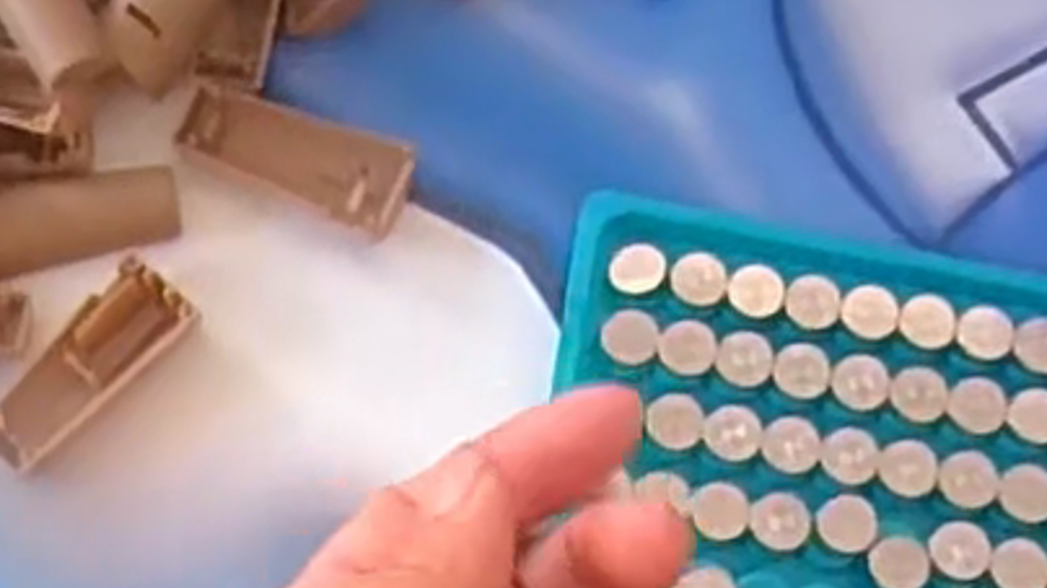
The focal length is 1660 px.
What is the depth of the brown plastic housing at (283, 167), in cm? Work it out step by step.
Endpoints: (182, 117), (409, 197)
Real size ≈ 5.1 cm
Size in pixels = √((409 - 182)² + (197 - 117)²) = 241 px
Distance = focal length × real size / size in pixels = 1660 × 5.1 / 241 = 35.1 cm
